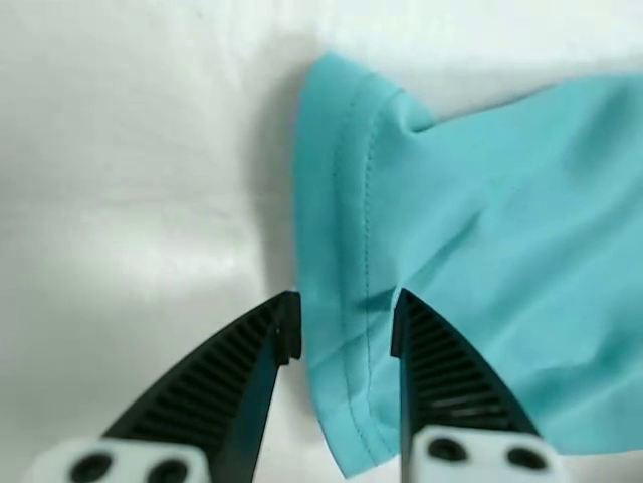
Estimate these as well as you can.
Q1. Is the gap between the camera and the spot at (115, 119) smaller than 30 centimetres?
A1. yes

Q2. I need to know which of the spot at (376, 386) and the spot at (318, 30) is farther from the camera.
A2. the spot at (376, 386)

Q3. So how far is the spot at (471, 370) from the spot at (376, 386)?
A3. 6.6 centimetres

